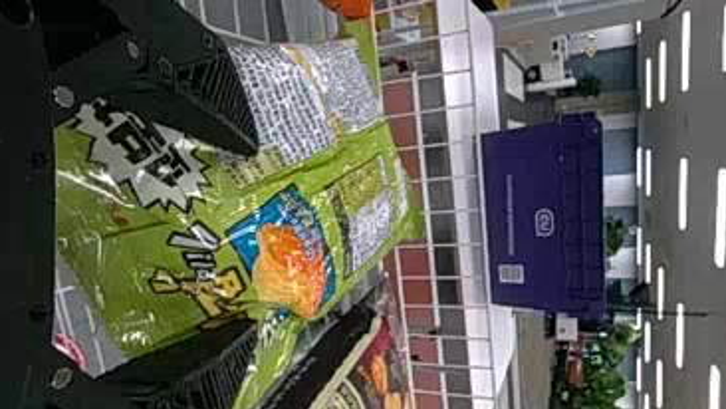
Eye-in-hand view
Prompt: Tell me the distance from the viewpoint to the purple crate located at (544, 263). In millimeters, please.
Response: 1169mm

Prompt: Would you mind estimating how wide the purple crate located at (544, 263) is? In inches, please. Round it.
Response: 12in

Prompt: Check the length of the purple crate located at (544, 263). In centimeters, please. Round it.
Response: 50cm

